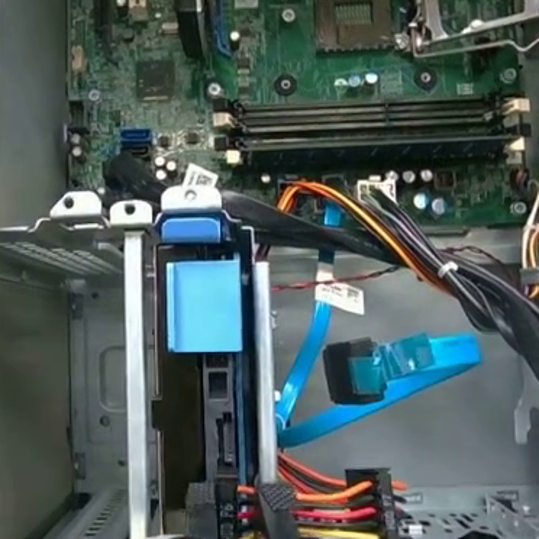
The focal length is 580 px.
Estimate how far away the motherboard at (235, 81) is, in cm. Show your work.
Real size ≈ 24.3 cm
Edge pixels: (68, 81), (519, 81)
Apparent size = 519 - 68 = 451 px
Depth = focal length * real size / apparent size = 580 * 24.3 / 451 = 31.3 cm
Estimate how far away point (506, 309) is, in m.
0.232
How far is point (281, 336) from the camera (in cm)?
31.6
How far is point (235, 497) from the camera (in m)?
0.158
